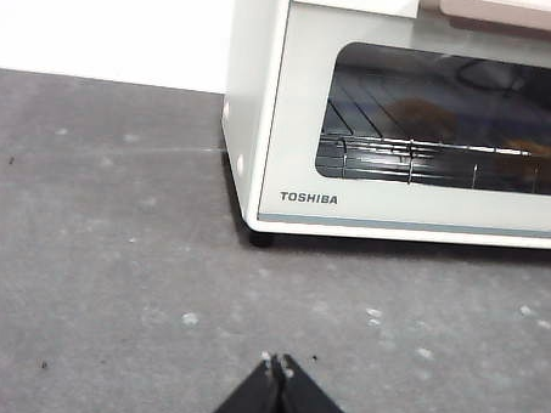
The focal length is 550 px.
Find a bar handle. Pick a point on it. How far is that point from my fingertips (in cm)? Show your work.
Where the fingertips would meet: pixel (282, 394), depth ≈ 12.3 cm
Bar handle: pixel (467, 11), depth ≈ 30.4 cm
Ahead = object depth − fingertip depth = 30.4 − 12.3 = 18.1 cm
Right of the fingertips ≈ 10.3 cm
Down from the fingertips ≈ -16.7 cm
Straight-line distance = √(ahead² + right² + down²) = √(18.1² + 10.3² + (-16.7)²) = 26.7 cm
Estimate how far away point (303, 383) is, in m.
0.113
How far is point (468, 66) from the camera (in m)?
0.345
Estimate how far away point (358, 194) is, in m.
0.387
